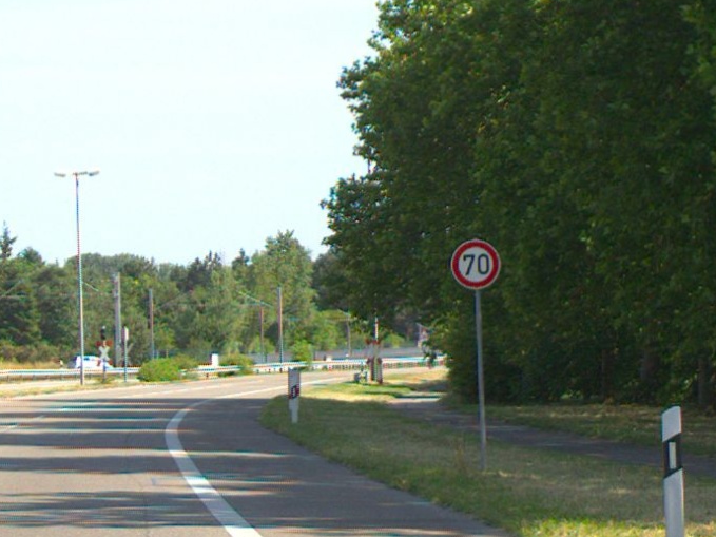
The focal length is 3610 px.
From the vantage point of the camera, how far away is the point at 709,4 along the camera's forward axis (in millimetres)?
58407

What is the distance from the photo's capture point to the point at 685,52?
57.5 m

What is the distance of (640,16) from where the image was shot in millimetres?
57099

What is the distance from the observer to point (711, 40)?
5783 centimetres

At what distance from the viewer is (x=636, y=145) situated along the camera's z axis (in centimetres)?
6224

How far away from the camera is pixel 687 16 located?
2273 inches

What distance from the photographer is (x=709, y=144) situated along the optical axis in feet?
187
